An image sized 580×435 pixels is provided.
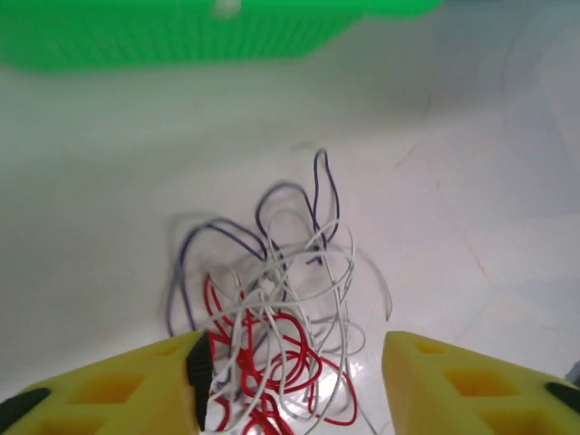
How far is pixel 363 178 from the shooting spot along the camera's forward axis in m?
0.245

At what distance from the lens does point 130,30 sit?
0.456 ft

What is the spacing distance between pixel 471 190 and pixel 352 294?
5.99 inches

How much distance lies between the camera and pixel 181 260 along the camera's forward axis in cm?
18.0

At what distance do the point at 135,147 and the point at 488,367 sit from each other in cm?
17.5

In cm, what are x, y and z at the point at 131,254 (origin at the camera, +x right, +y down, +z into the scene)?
(-7.6, 1.8, 17.0)

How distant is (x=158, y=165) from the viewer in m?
0.185

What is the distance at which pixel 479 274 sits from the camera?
0.916 ft

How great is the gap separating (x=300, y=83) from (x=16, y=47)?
15.3cm

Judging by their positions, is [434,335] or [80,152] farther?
[434,335]

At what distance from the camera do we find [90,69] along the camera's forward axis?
0.569 ft

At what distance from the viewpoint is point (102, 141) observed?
175 millimetres

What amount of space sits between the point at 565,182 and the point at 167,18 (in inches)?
16.10

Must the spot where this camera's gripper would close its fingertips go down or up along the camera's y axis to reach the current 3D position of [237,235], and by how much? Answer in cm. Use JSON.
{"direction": "up", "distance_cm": 2.5}

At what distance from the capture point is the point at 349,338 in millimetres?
214

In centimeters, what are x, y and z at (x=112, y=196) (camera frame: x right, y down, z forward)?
(-8.6, -1.0, 17.2)

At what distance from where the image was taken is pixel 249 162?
20.9cm

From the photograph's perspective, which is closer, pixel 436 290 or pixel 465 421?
pixel 465 421

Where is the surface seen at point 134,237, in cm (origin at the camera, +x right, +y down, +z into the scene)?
(-7.6, 1.0, 17.2)

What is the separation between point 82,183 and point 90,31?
0.068 m

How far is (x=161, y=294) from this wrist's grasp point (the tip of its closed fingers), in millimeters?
102

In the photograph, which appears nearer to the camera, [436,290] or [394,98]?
[436,290]

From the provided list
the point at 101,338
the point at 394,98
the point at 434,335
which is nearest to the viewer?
the point at 101,338

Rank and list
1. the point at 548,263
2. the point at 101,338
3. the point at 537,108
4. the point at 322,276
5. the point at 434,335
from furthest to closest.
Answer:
1. the point at 537,108
2. the point at 548,263
3. the point at 434,335
4. the point at 322,276
5. the point at 101,338

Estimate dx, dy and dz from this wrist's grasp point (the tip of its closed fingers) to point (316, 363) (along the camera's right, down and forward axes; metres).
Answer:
(0.013, 0.048, 0.107)

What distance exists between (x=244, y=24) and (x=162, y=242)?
110mm

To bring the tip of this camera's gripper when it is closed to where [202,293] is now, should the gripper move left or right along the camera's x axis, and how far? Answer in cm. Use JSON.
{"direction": "left", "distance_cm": 4.6}
